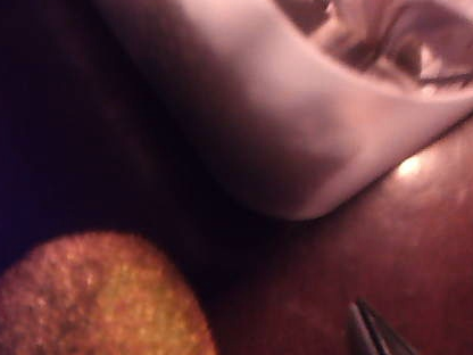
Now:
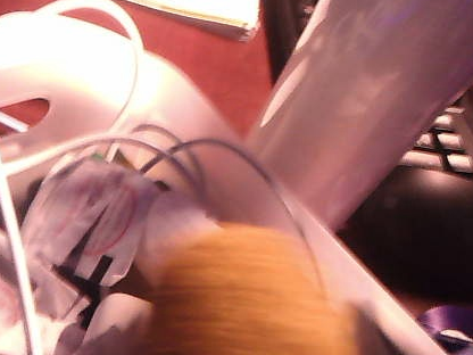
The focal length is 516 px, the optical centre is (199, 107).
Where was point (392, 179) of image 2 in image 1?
out of view
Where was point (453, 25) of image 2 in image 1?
out of view
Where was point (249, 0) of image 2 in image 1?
out of view
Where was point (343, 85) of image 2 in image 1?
out of view
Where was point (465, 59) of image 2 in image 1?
out of view
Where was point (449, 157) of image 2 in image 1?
out of view
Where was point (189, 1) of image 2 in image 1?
out of view
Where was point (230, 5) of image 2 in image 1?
out of view
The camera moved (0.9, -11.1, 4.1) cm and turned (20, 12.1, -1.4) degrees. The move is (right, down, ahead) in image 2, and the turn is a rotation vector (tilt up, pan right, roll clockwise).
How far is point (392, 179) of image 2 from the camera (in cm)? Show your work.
Same point in image 1: out of view, so can't triangulate
Depth by eye ≈ 29.1 cm
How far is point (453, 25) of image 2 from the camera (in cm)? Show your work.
Same point in image 1: out of view, so can't triangulate
Depth by eye ≈ 17.1 cm
